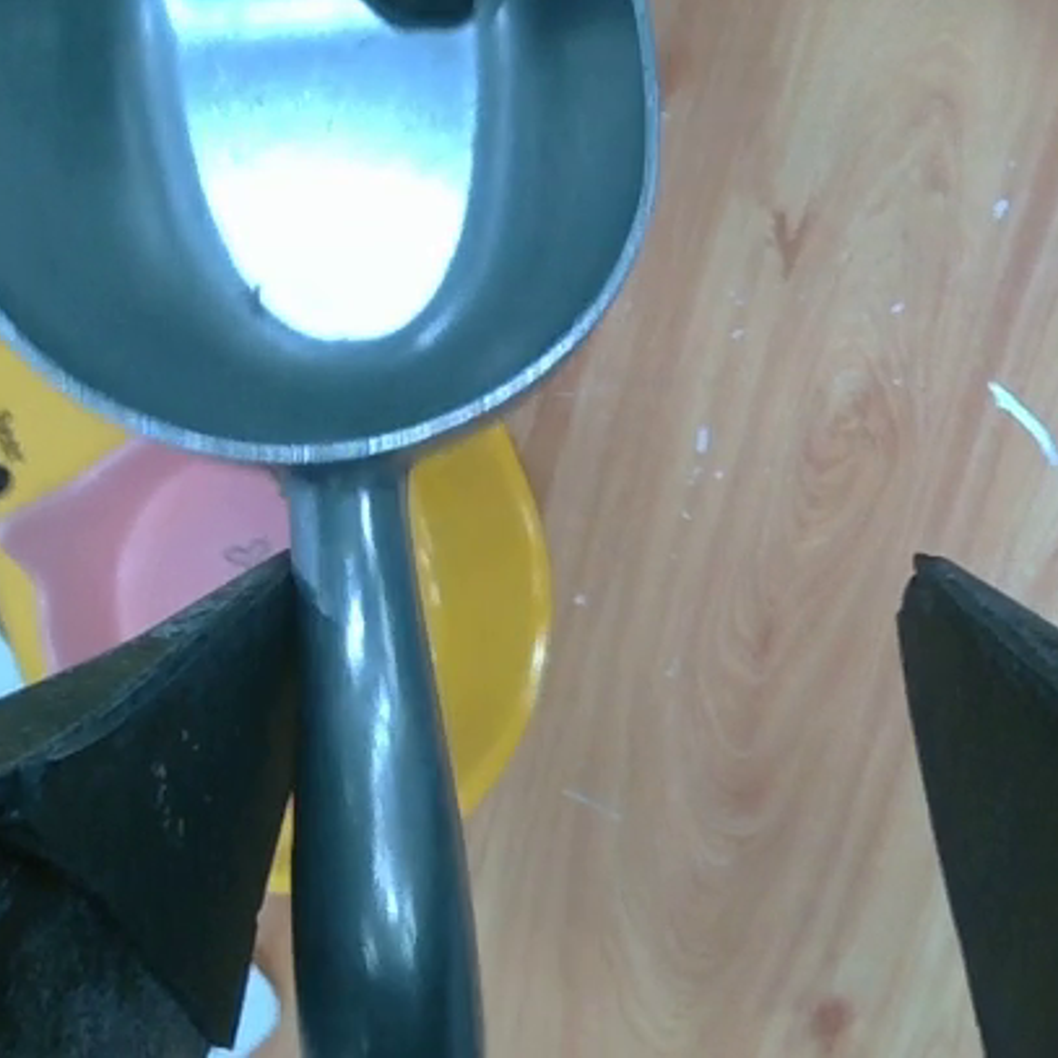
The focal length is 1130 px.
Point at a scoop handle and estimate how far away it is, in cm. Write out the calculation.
Position in the image: (378, 856)
Endpoints: (297, 768), (445, 758)
Apparent size = √((445 − 297)² + (768 − 758)²) = 148 px
True size ≈ 1.7 cm
Depth = focal length × true size ÷ apparent size = 1130 × 1.7 ÷ 148 = 13.0 cm
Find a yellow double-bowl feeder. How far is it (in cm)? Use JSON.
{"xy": [123, 523], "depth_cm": 40.1}
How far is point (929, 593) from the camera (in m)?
0.139
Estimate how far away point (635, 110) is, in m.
0.138
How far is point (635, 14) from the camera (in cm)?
13.8
